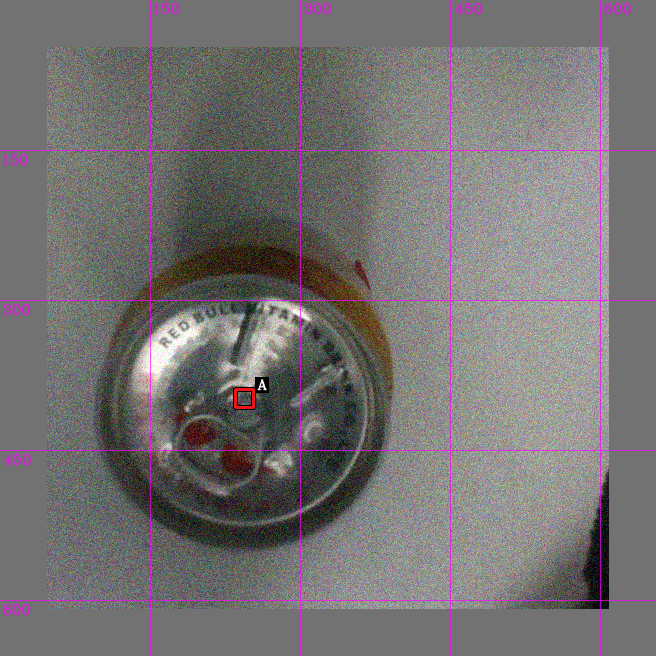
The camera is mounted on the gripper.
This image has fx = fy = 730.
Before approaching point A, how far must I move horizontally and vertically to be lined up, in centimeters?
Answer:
left 1 and up 1
